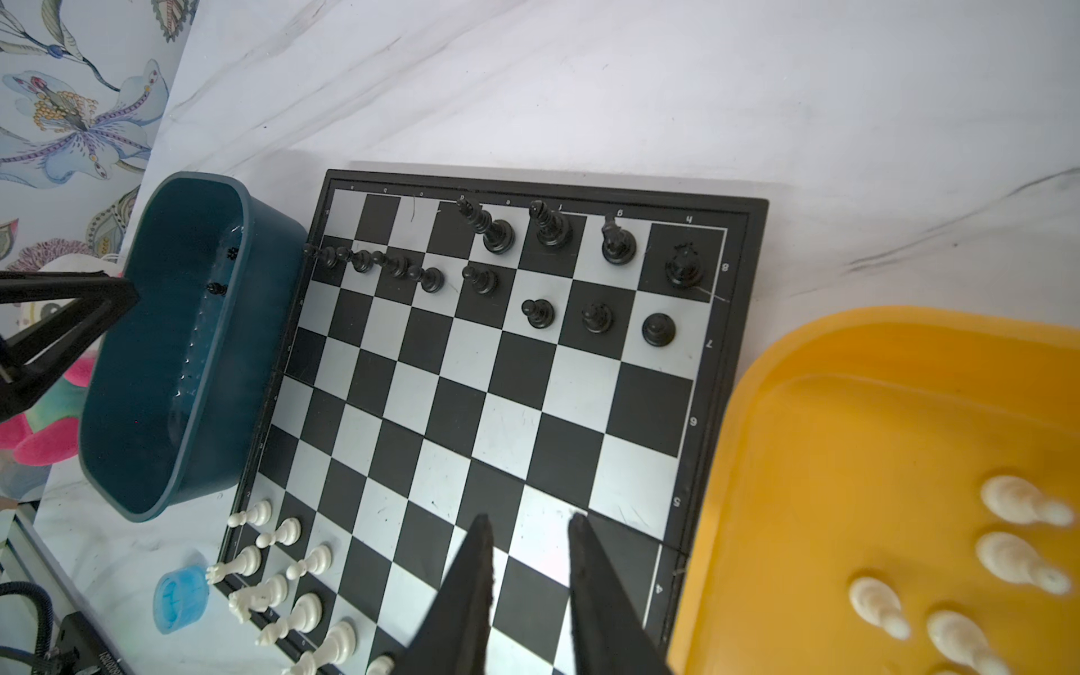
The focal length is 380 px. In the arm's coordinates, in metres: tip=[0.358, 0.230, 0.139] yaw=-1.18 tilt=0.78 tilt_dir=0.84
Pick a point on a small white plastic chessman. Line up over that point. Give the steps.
Small white plastic chessman: at (875, 601)
Where the gripper would land: (605, 469)
Error right in the picture ≈ 0.103 m
Error up in the picture ≈ -0.042 m
Picture right, in the arm's axes = (cos(yaw), sin(yaw)) = (cos(-1.18), sin(-1.18)) = (0.381, -0.925)
Picture up, in the arm's axes = (-sin(yaw), cos(yaw)) = (0.925, 0.381)
Move = error right × picture right + error up × picture up = 0.103 × (0.381, -0.925) + (-0.042) × (0.925, 0.381) = (0.000, -0.111) m
Target = tip + move = (0.358, 0.230) + (0.000, -0.111) = (0.358, 0.119) m
Length of the move = √(0.000² + (-0.111)²) = 0.111 m
Lined up already (within 0.02 m)? 0.111 ≥ 0.02, so no
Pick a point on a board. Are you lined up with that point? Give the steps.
Board: at (440, 413)
Where the gripper would land: (605, 469)
Error right in the picture ≈ -0.101 m
Error up in the picture ≈ 0.026 m
Picture right, in the arm's axes = (cos(yaw), sin(yaw)) = (cos(-1.18), sin(-1.18)) = (0.381, -0.925)
Picture up, in the arm's axes = (-sin(yaw), cos(yaw)) = (0.925, 0.381)
Move = error right × picture right + error up × picture up = -0.101 × (0.381, -0.925) + 0.026 × (0.925, 0.381) = (-0.014, 0.103) m
Target = tip + move = (0.358, 0.230) + (-0.014, 0.103) = (0.344, 0.333) m
Length of the move = √((-0.014)² + 0.103²) = 0.104 m
Lined up (within 0.02 m)? 0.104 ≥ 0.02, so no
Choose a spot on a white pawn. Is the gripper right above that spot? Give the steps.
White pawn: at (958, 638)
Where the gripper would land: (605, 469)
Error right in the picture ≈ 0.125 m
Error up in the picture ≈ -0.051 m
Picture right, in the arm's axes = (cos(yaw), sin(yaw)) = (cos(-1.18), sin(-1.18)) = (0.381, -0.925)
Picture up, in the arm's axes = (-sin(yaw), cos(yaw)) = (0.925, 0.381)
Move = error right × picture right + error up × picture up = 0.125 × (0.381, -0.925) + (-0.051) × (0.925, 0.381) = (0.000, -0.135) m
Target = tip + move = (0.358, 0.230) + (0.000, -0.135) = (0.358, 0.095) m
Length of the move = √(0.000² + (-0.135)²) = 0.135 m
Lined up (within 0.02 m)? 0.135 ≥ 0.02, so no
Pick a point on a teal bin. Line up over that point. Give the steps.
Teal bin: at (189, 352)
Where the gripper would land: (605, 469)
Error right in the picture ≈ -0.412 m
Error up in the picture ≈ 0.081 m
Picture right, in the arm's axes = (cos(yaw), sin(yaw)) = (cos(-1.18), sin(-1.18)) = (0.381, -0.925)
Picture up, in the arm's axes = (-sin(yaw), cos(yaw)) = (0.925, 0.381)
Move = error right × picture right + error up × picture up = -0.412 × (0.381, -0.925) + 0.081 × (0.925, 0.381) = (-0.082, 0.412) m
Target = tip + move = (0.358, 0.230) + (-0.082, 0.412) = (0.276, 0.642) m
Length of the move = √((-0.082)² + 0.412²) = 0.420 m
Lined up already (within 0.02 m)? 0.420 ≥ 0.02, so no
